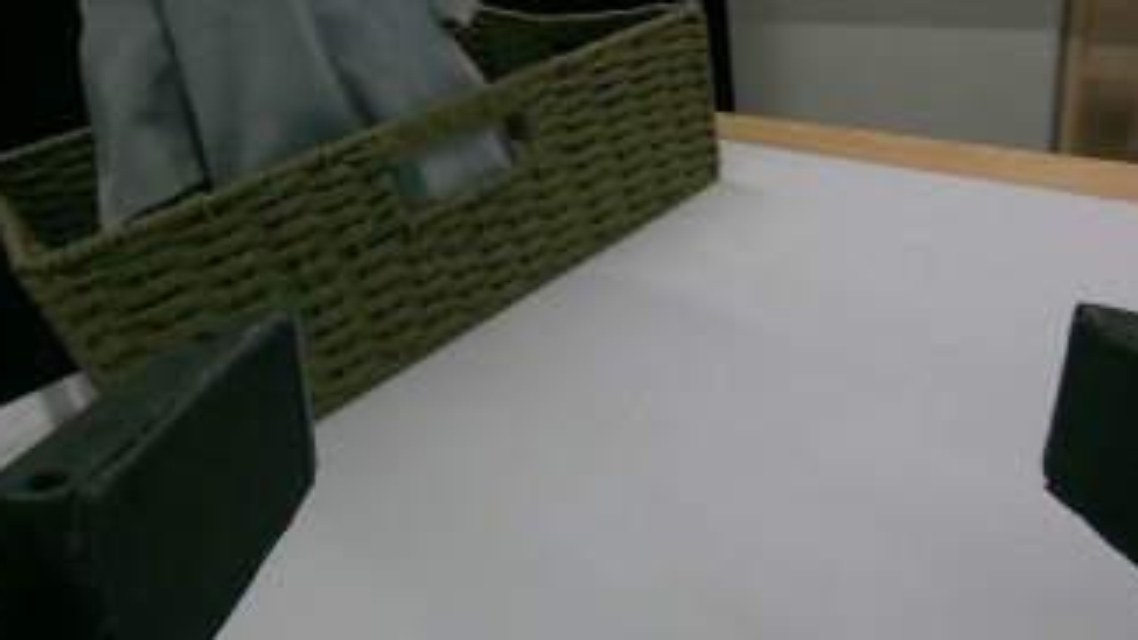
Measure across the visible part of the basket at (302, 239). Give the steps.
Actual span ≈ 37.1 cm
Edges: (48, 317), (713, 121)
Span in the image = √((713 - 48)² + (317 - 121)²) = 693 px
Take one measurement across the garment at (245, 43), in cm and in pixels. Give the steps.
Actual span ≈ 16.5 cm
Edges: (82, 43), (453, 43)
Span in the image = 453 - 82 = 371 px
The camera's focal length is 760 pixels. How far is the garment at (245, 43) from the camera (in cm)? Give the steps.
Depth = focal length · actual span / span in the image = 760 · 16.5 / 371 = 33.8 cm
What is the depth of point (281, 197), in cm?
33.1
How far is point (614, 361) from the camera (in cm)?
36.3
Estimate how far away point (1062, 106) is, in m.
1.389
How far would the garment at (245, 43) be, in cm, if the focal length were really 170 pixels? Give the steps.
Depth = focal length · actual span / span in the image = 170 · 16.5 / 371 = 7.6 cm
